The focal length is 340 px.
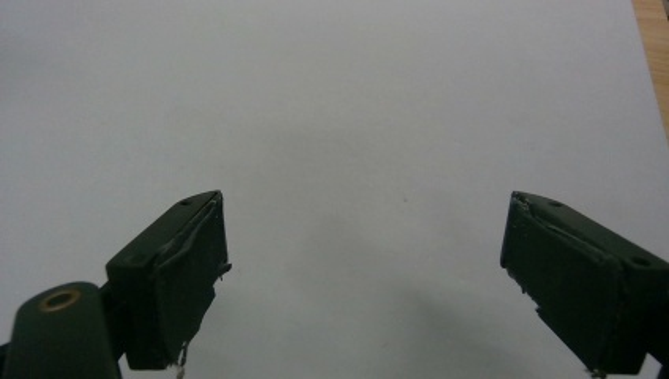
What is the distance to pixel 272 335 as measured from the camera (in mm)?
128

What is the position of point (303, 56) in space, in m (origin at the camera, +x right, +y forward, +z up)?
(-0.018, 0.209, 0.081)

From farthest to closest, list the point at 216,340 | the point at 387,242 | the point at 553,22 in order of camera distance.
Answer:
the point at 553,22
the point at 387,242
the point at 216,340

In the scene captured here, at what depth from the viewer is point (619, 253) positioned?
0.06 m

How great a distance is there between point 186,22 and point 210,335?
0.20 metres

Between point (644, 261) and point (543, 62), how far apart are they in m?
0.19

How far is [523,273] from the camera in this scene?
87mm

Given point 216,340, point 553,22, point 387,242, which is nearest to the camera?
point 216,340

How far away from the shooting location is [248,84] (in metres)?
0.20

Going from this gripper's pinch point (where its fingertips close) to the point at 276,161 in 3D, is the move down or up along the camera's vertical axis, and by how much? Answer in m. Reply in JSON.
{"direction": "up", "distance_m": 0.020}

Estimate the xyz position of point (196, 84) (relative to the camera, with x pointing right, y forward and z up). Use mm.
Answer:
(-79, 195, 60)

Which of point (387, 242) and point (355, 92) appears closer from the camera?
point (387, 242)

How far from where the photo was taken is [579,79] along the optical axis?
8.02 inches

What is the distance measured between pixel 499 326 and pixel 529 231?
0.07 meters

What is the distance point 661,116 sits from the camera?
211 millimetres

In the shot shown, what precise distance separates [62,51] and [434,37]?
0.23 m

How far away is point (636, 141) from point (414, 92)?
0.12 metres

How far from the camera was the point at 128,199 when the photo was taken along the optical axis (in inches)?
6.15

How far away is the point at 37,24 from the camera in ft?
0.73

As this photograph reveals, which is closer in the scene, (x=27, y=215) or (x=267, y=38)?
(x=27, y=215)

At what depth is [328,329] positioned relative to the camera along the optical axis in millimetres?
130

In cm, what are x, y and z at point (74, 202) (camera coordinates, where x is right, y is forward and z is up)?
(-11.8, 15.4, -0.6)

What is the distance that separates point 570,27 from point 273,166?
222mm

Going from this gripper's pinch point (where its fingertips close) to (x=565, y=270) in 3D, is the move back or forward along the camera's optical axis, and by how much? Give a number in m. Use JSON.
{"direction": "back", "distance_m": 0.040}

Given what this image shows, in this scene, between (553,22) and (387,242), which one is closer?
(387,242)

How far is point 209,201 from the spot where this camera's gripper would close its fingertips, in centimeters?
4.8

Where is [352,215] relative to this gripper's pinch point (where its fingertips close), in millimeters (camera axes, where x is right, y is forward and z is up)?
(0, 43, -5)
